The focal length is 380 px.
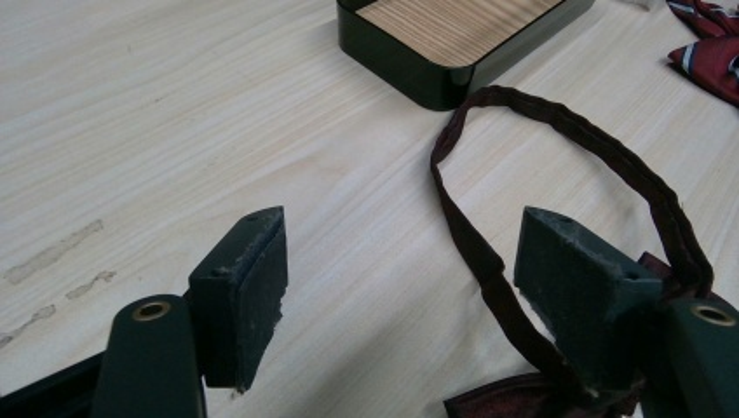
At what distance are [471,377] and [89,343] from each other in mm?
144

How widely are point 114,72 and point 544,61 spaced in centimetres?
26.9

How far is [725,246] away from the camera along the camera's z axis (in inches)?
7.18

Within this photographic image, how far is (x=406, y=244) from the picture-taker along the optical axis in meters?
0.171

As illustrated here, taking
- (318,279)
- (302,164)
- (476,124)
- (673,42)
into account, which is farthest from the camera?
(673,42)

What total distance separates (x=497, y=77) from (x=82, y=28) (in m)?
0.265

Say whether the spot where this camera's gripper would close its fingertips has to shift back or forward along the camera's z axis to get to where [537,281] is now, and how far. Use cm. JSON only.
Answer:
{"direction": "back", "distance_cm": 2.2}

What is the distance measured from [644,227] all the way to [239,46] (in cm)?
25.1

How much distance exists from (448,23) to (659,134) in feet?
0.477

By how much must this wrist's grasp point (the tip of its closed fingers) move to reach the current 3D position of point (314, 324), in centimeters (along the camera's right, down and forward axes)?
(-3.2, 4.0, 3.7)

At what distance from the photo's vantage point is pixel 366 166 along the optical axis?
0.193 m

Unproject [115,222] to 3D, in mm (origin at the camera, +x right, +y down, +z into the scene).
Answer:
(-113, 6, 168)

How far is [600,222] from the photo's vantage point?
0.606ft

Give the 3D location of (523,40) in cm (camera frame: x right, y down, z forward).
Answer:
(9.5, -10.2, 22.8)

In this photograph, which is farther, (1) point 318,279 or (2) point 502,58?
(2) point 502,58

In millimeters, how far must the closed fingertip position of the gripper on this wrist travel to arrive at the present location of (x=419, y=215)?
69

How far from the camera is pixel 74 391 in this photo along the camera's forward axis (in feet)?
0.200

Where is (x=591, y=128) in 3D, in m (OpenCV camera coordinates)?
(0.122, -0.044, 0.205)

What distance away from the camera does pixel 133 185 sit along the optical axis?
0.586 ft

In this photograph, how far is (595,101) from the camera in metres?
0.233

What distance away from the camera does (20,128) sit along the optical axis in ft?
0.631

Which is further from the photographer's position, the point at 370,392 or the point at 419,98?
the point at 419,98

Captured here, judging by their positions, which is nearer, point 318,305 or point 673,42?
point 318,305

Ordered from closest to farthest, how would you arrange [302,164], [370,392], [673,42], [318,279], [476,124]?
[370,392] → [318,279] → [302,164] → [476,124] → [673,42]

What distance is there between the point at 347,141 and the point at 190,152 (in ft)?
0.263

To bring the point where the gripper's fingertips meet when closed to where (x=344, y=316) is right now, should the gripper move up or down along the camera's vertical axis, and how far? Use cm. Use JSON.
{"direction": "down", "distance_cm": 3.7}

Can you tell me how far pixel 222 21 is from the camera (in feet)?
0.823
